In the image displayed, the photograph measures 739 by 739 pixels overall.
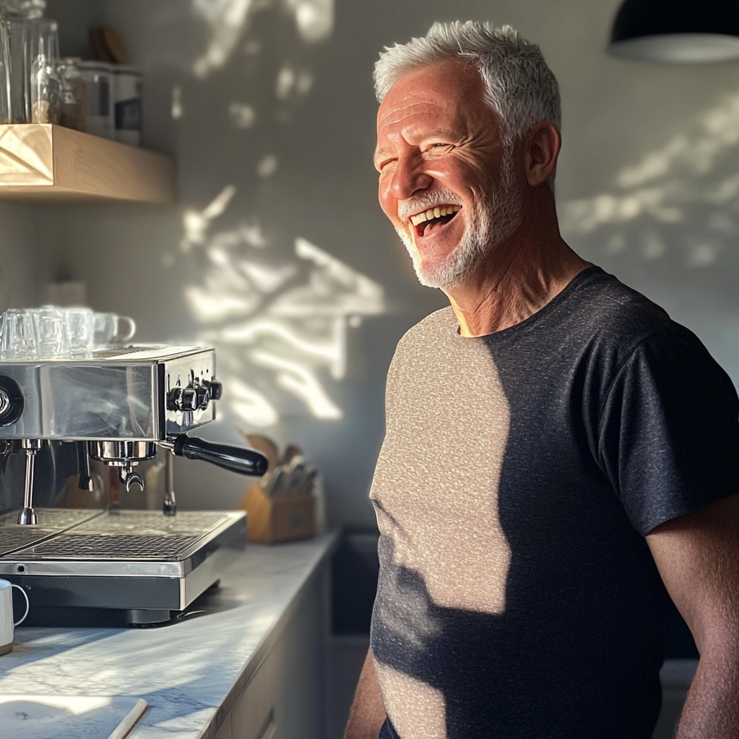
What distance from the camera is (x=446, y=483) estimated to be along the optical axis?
129 centimetres

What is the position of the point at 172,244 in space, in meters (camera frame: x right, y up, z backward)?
(-0.50, 0.31, -2.57)

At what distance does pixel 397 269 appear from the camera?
2.55 meters

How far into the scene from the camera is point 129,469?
1.65 metres

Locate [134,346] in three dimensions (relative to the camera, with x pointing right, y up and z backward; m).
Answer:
(-0.43, 0.04, -1.88)

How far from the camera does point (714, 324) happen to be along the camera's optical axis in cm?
252

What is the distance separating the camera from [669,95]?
2485 mm

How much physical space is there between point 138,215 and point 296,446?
2.31 feet

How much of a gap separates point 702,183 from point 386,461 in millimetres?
1460

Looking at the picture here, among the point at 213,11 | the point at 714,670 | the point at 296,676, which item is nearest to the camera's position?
the point at 714,670

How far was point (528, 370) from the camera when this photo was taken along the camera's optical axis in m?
1.23

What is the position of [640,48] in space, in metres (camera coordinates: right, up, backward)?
(0.60, 0.71, -2.27)

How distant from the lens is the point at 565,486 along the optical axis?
3.85ft

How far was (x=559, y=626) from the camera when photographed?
119cm

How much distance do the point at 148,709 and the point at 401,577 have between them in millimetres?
373

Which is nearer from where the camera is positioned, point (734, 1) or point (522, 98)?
point (522, 98)

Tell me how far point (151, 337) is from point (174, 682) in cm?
130

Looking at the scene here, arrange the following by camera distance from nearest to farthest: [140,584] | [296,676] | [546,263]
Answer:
[546,263] < [140,584] < [296,676]

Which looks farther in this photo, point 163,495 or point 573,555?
point 163,495

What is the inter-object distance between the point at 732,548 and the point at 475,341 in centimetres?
43

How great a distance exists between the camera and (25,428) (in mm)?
1565

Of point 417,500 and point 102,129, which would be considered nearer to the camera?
point 417,500

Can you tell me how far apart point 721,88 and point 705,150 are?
0.49 ft
